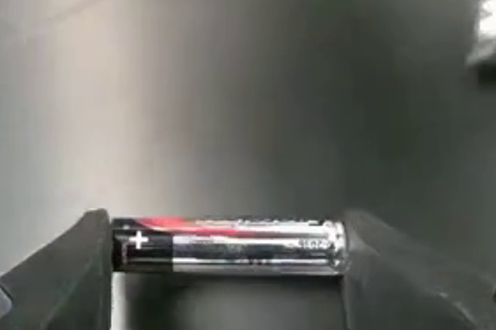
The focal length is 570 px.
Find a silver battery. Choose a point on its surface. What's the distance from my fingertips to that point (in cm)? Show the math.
Where the fingertips would meet: pixel (226, 243), depth: about 11.0 cm
Silver battery: pixel (228, 246), depth: about 10.5 cm
Forward = object depth - fingertip depth = 10.5 - 11.0 = -0.5 cm
Right of the fingertips: about 0.0 cm
Down from the fingertips: about 0.0 cm
Distance = sqrt(forward^2 + right^2 + down^2) = sqrt((-0.5)^2 + 0.0^2 + 0.0^2) = 0.5 cm
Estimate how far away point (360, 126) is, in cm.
13.0
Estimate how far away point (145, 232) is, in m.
0.107
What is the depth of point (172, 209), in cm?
12.9
